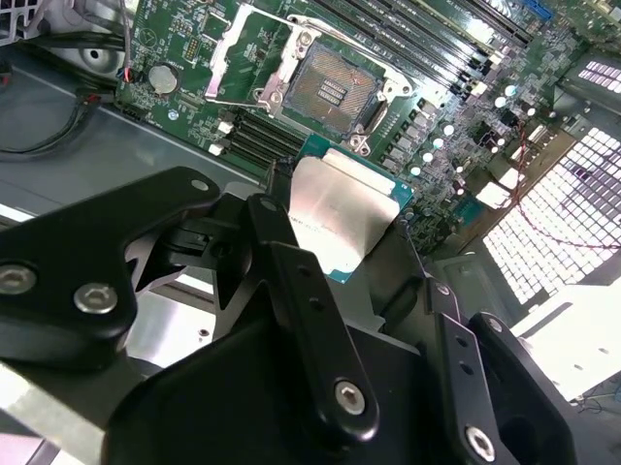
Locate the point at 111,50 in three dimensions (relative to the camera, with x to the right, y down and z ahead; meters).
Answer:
(-0.149, -0.134, 0.286)

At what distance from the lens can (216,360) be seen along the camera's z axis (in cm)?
6.8

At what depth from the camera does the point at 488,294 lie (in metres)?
0.274

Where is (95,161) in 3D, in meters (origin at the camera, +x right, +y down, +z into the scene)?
(-0.136, -0.043, 0.243)

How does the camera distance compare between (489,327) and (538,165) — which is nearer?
(489,327)

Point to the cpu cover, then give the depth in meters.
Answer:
(282,71), 0.271 meters

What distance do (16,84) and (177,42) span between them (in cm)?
11.2

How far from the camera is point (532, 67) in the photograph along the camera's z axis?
0.275 meters

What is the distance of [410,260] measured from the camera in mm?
135

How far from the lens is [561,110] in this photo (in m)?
0.286

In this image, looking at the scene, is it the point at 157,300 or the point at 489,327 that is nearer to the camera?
the point at 489,327

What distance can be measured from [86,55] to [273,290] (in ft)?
0.977

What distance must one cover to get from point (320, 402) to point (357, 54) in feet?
0.851

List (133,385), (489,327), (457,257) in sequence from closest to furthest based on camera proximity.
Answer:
(133,385) → (489,327) → (457,257)

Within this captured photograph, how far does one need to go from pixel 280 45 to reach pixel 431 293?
0.220 metres

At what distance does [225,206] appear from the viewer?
11.3cm

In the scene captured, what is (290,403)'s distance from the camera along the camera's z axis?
67mm

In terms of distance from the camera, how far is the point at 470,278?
0.290 m
